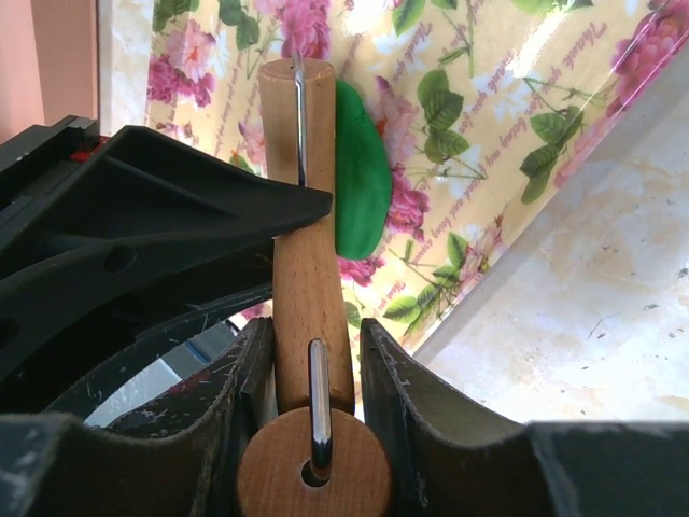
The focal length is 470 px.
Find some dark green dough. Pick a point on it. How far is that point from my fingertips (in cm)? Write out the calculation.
Where the fingertips would meet: at (319, 326), depth ≈ 14.9 cm
Dark green dough: at (361, 161), depth ≈ 20.8 cm
Forward = object depth − fingertip depth = 20.8 − 14.9 = 5.9 cm
Right of the fingertips ≈ 1.7 cm
Down from the fingertips ≈ -6.5 cm
Straight-line distance = √(forward² + right² + down²) = √(5.9² + 1.7² + (-6.5)²) = 8.9 cm
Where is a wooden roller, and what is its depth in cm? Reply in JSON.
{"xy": [310, 317], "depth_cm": 13.3}
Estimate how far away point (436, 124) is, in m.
0.191
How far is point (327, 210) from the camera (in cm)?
17.1
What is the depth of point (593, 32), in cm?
14.8
